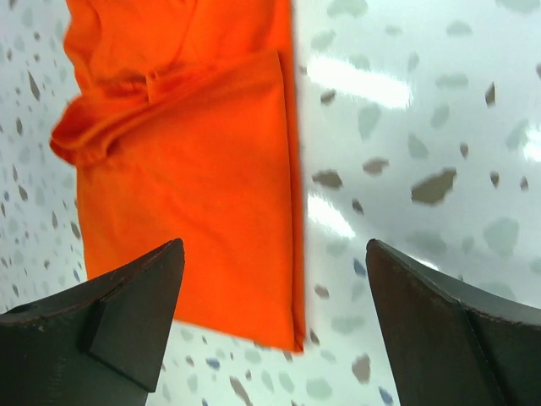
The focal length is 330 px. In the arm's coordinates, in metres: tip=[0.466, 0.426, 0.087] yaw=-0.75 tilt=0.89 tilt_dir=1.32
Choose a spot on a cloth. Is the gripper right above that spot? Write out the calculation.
Cloth: at (179, 137)
Spot straight below the gripper: (329, 225)
Gap right in the image ≈ -0.102 m
Gap up in the image ≈ 0.057 m
Image right, in the arm's axes = (cos(yaw), sin(yaw)) = (cos(-0.75), sin(-0.75)) = (0.732, -0.682)
Image up, in the arm's axes = (-sin(yaw), cos(yaw)) = (0.682, 0.732)
Move = gap right × image right + gap up × image up = -0.102 × (0.732, -0.682) + 0.057 × (0.682, 0.732) = (-0.036, 0.111) m
Target = tip + move = (0.466, 0.426) + (-0.036, 0.111) = (0.430, 0.537) m
Length of the move = √((-0.036)² + 0.111²) = 0.117 m
Lined up (within 0.02 m)? 0.117 ≥ 0.02, so no
